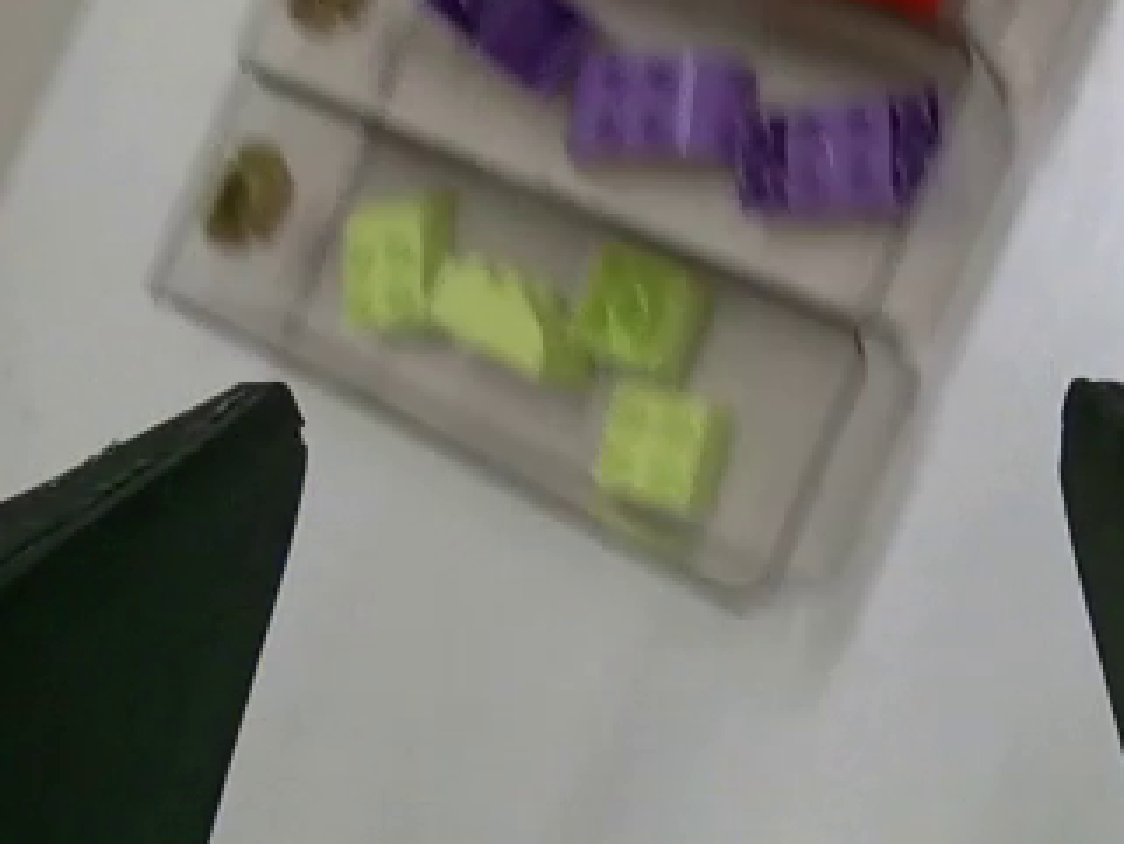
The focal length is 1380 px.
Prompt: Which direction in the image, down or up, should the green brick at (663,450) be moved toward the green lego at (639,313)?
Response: up

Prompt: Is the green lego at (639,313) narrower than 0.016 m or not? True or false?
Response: false

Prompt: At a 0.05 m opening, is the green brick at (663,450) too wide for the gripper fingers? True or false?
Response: false

